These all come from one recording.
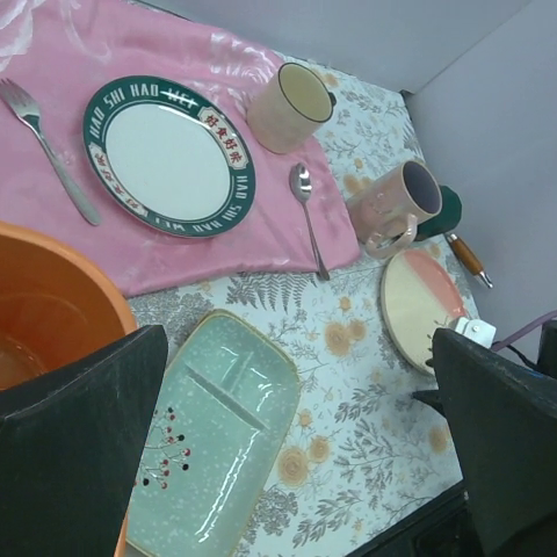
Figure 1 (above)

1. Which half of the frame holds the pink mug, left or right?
right
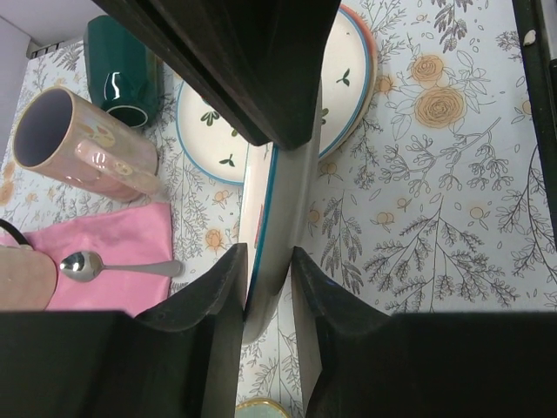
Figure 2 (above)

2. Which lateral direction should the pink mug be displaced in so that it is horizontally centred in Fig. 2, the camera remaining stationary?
right
